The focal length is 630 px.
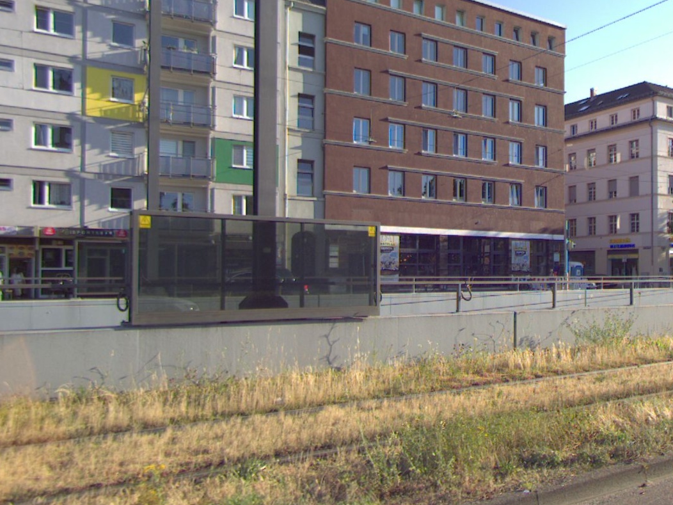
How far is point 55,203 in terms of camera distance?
34685 mm

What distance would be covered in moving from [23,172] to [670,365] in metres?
33.3

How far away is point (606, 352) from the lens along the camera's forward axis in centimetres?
906

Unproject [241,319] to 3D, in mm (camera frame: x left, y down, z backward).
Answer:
(1101, 778, -7898)

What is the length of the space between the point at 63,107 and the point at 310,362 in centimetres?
3105

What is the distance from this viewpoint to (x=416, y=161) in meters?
43.3

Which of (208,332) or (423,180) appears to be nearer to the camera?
(208,332)

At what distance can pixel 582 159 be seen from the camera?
62.0 meters

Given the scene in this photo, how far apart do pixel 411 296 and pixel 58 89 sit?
86.7 feet

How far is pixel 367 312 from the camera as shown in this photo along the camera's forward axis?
28.4 feet

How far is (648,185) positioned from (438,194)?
78.7 ft

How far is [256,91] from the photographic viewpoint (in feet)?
26.7

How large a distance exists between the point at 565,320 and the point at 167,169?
98.2 feet

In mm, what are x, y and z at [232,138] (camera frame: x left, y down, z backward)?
(5812, -6335, -38297)

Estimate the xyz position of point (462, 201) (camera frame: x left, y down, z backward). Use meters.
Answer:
(-9.14, -3.54, -44.81)

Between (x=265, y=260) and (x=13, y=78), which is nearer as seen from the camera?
(x=265, y=260)

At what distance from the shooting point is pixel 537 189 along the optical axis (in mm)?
48223

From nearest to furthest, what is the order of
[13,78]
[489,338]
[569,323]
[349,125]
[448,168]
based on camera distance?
[489,338]
[569,323]
[13,78]
[349,125]
[448,168]

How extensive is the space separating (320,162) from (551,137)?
1997 cm

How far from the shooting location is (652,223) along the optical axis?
53953 millimetres

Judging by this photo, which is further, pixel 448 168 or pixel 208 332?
pixel 448 168

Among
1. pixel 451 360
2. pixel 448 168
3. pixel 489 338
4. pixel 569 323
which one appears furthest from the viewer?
pixel 448 168

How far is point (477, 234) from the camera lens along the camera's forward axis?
4723cm
